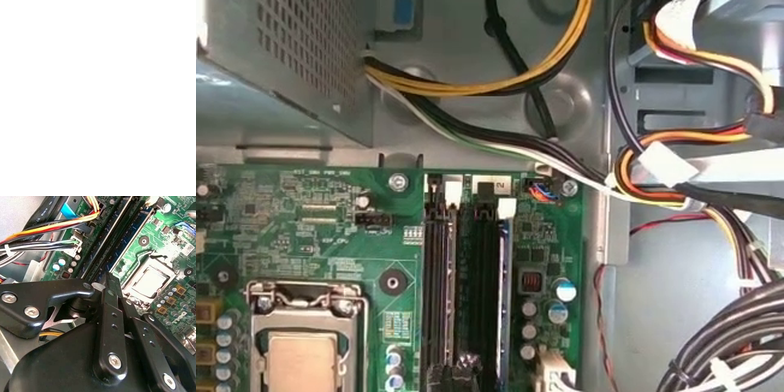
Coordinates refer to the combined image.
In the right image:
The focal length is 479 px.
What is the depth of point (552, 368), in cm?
18.1
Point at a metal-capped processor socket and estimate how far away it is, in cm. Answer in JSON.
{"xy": [303, 365], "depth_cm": 20.2}
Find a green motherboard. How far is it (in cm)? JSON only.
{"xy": [316, 217], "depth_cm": 20.7}
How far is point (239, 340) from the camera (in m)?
0.21
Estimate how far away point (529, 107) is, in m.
0.21
